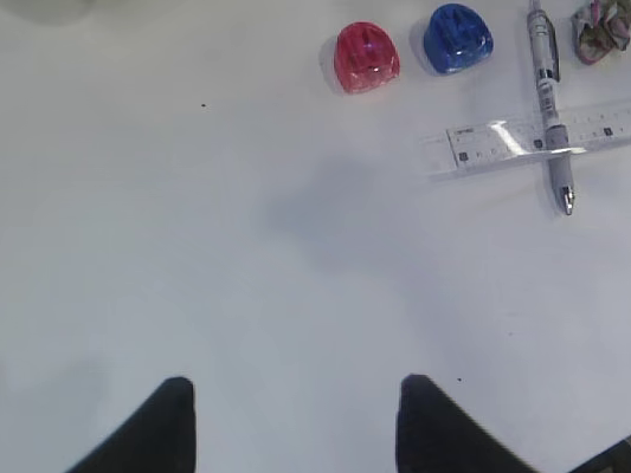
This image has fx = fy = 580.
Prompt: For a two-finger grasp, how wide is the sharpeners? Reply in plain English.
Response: Roughly 3.9 cm.

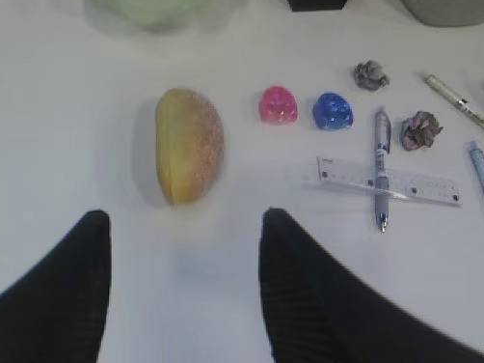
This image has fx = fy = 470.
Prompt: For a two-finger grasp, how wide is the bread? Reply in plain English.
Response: Roughly 5.9 cm.

